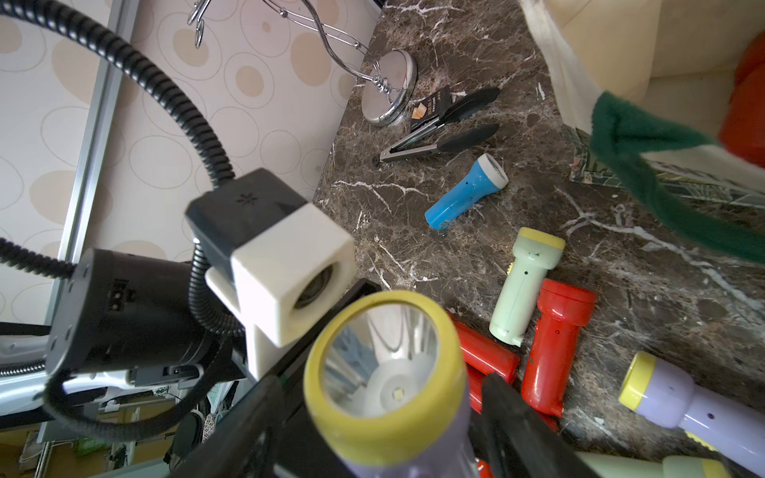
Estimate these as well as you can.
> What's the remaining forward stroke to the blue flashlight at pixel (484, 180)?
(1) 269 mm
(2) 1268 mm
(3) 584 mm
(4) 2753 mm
1
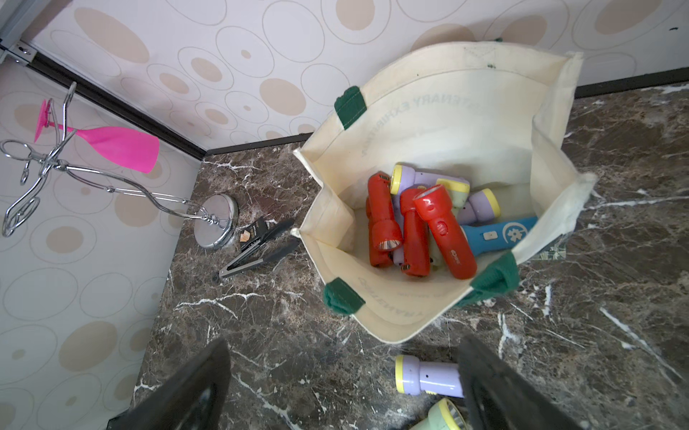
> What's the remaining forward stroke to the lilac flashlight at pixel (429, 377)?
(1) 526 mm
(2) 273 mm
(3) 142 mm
3
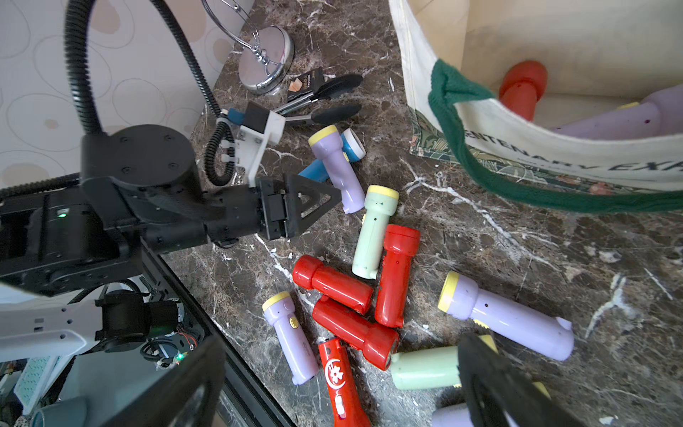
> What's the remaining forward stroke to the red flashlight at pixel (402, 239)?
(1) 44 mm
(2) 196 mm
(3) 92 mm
2
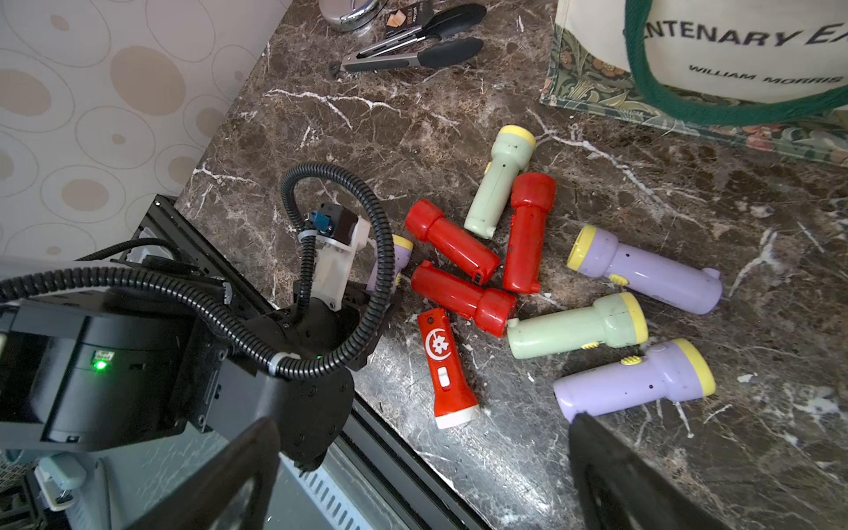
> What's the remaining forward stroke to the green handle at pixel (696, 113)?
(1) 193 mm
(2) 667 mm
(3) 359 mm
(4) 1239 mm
1
